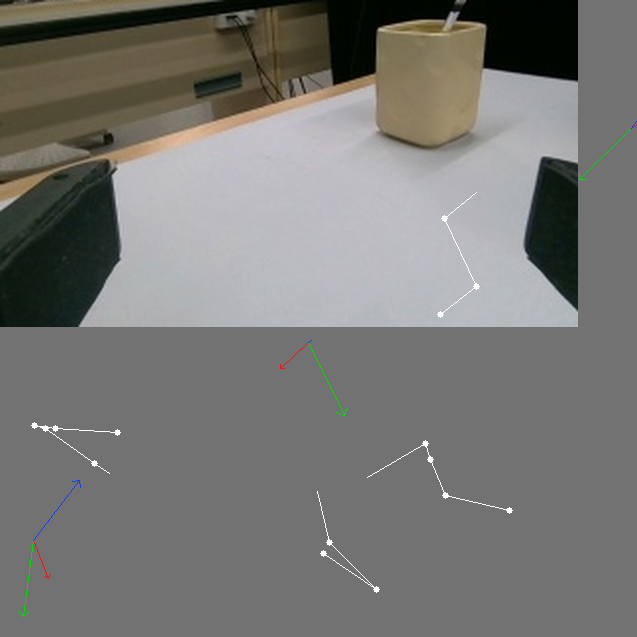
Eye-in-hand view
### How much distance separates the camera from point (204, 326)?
About 22.7 cm.

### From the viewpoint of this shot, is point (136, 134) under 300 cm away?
Yes

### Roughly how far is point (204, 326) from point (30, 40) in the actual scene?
102.6 cm or so.

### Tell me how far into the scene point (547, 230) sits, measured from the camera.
Somewhere near 8.9 cm.

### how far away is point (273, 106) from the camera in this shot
Point (273, 106) sits about 63.8 cm away.

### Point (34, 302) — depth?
Maybe 6.3 cm.

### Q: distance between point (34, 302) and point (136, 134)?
235.0 cm

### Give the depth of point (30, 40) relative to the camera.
It's 98.5 cm away.

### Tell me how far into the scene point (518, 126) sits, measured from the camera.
The camera is 45.5 cm from point (518, 126).

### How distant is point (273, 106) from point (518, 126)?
Somewhere around 32.6 cm.

